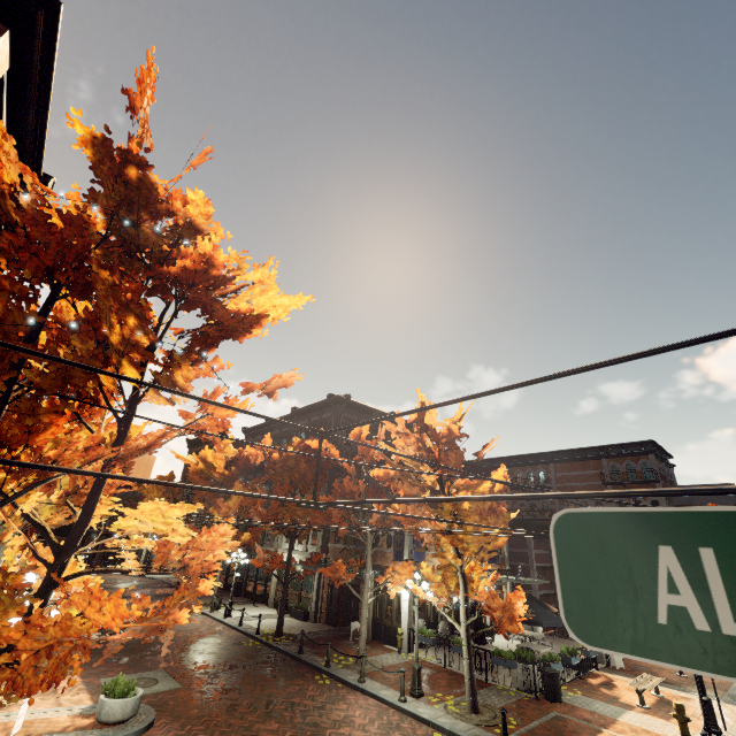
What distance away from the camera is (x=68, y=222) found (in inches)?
197

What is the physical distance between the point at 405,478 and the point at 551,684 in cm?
873

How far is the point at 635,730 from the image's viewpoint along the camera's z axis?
1121 cm

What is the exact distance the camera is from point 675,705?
10.8m

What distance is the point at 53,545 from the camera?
17.4 ft

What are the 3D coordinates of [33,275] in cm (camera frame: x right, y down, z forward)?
(-424, -118, 467)

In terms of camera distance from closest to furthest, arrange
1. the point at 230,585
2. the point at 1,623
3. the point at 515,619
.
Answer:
the point at 1,623 → the point at 515,619 → the point at 230,585

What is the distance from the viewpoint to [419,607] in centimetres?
1355

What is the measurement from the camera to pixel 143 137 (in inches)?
228

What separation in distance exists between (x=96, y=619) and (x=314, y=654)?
15354 mm

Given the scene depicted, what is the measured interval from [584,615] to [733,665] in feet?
1.31

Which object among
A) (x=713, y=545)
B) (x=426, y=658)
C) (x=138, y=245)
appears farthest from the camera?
(x=426, y=658)

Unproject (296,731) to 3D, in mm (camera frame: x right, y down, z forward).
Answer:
(-1959, 9922, 10031)

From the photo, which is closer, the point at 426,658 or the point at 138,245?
the point at 138,245

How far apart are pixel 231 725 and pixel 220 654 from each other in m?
6.61

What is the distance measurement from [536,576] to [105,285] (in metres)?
29.2

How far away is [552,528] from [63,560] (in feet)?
20.3

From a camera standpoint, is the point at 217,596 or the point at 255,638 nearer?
the point at 255,638

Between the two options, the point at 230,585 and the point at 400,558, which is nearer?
the point at 400,558

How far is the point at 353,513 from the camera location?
55.6ft

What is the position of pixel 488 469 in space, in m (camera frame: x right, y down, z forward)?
(8.47, 7.17, 25.94)

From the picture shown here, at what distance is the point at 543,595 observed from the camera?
25.2m

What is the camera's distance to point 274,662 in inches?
599
